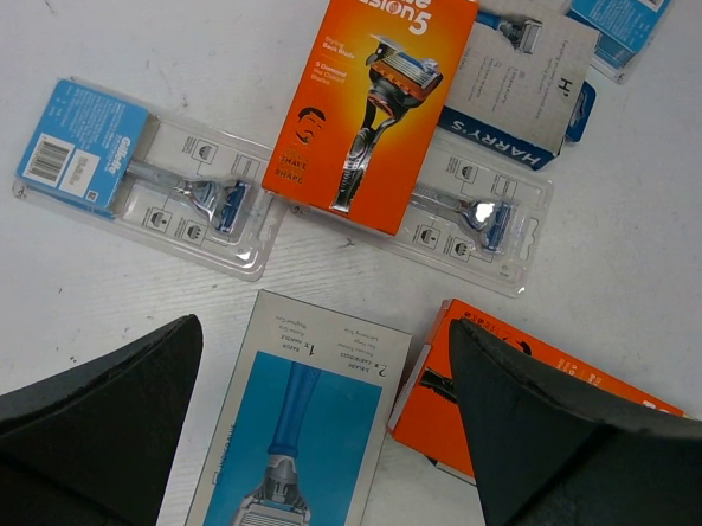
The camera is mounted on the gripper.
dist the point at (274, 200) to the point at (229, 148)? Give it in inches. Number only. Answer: 2.1
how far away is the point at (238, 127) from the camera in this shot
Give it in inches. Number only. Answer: 14.4
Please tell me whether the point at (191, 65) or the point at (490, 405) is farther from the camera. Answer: point at (191, 65)
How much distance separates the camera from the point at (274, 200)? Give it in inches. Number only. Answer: 14.1
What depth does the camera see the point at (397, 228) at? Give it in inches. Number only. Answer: 12.7
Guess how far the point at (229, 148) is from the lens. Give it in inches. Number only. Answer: 14.1
